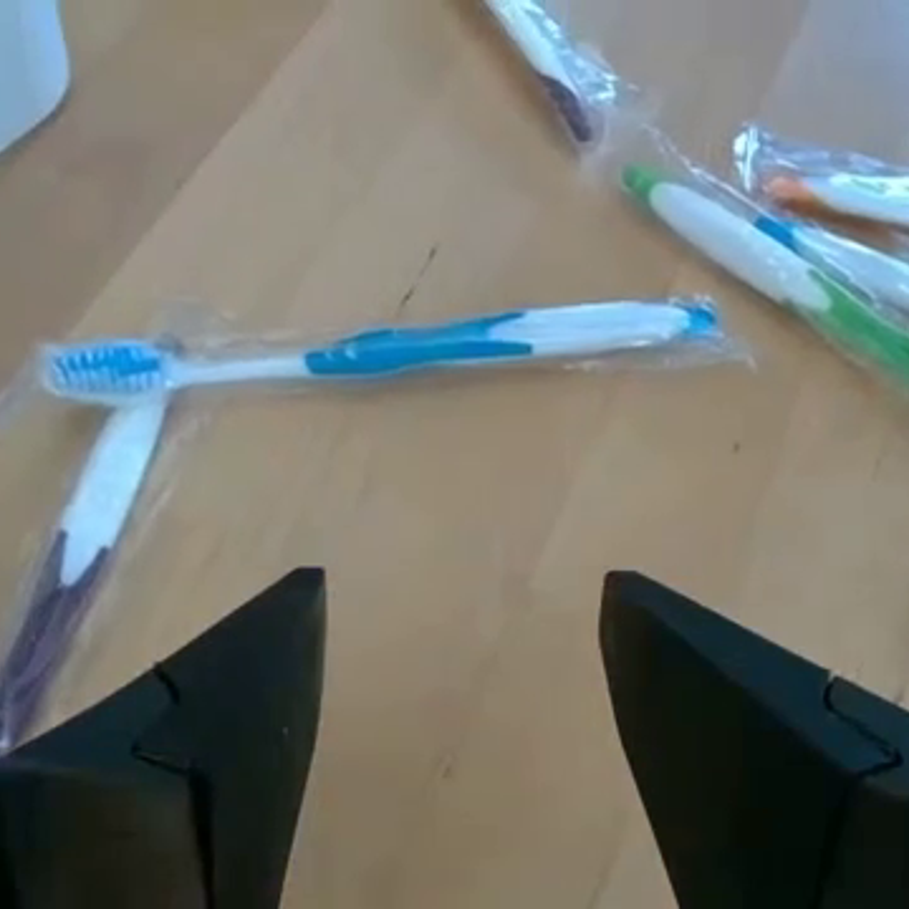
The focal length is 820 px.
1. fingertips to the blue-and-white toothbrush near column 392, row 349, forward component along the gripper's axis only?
Around 11.8 centimetres
